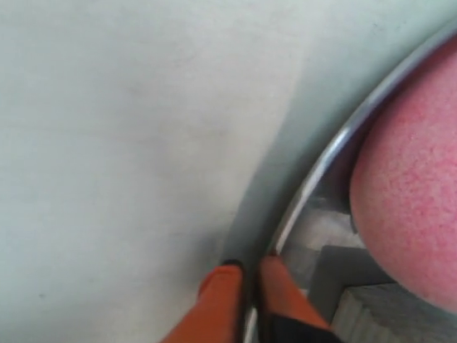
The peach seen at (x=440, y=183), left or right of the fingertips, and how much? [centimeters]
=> Roughly 4.2 cm to the right for the peach seen at (x=440, y=183).
